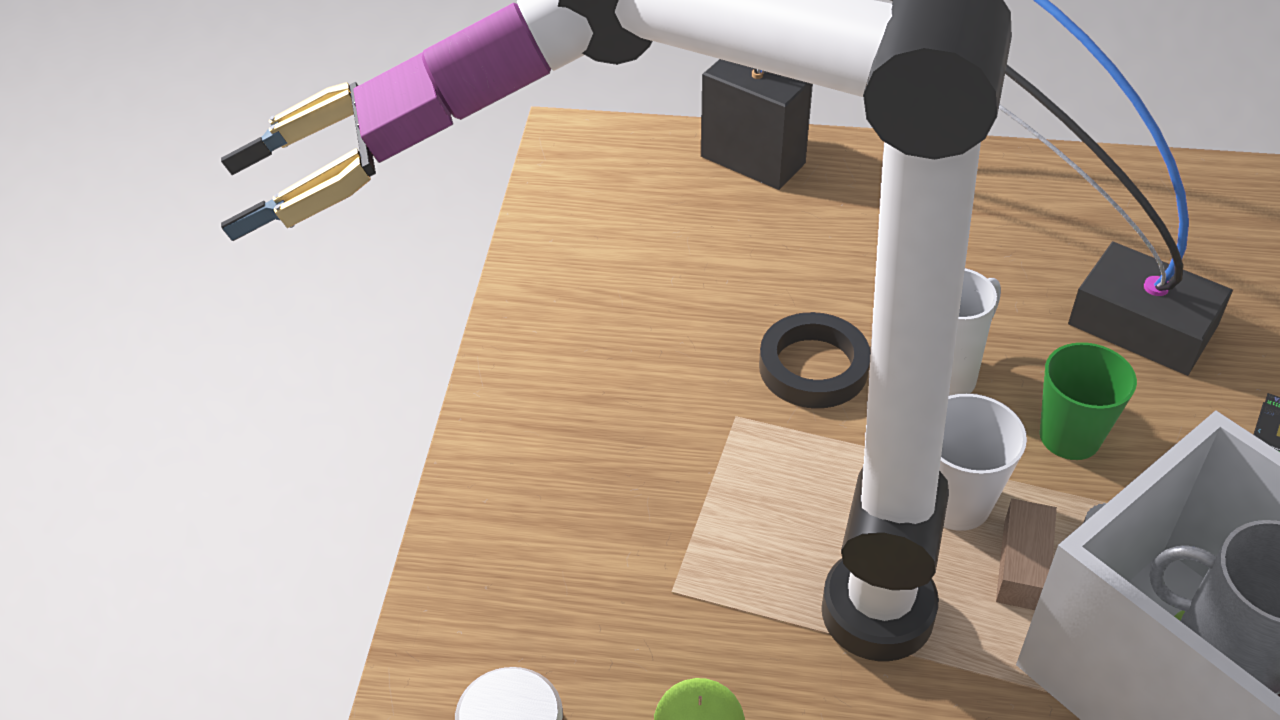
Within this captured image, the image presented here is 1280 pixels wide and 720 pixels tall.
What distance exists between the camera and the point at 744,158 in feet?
5.11

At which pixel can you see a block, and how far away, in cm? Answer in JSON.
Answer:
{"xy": [1025, 553], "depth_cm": 117.0}

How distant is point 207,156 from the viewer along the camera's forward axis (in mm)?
3029

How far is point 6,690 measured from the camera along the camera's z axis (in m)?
2.13

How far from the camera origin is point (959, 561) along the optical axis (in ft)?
3.96

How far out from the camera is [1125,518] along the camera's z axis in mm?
1050

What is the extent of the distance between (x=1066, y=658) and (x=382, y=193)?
7.025ft

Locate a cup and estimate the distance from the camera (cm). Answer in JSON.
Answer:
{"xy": [978, 447], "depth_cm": 123.8}

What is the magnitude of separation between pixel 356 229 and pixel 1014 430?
1927 millimetres

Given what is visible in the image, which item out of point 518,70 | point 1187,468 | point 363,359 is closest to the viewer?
point 518,70

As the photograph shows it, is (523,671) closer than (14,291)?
Yes

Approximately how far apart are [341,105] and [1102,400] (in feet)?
2.44

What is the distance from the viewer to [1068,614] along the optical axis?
1044 mm

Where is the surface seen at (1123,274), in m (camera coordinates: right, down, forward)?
(0.485, -0.086, 1.376)

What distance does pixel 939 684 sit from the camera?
1126 mm

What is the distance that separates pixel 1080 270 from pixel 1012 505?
1.204 ft

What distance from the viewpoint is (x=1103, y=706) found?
1.07 metres

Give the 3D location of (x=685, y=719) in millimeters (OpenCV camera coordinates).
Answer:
(34, 272, 1039)

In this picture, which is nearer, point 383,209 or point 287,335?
point 287,335
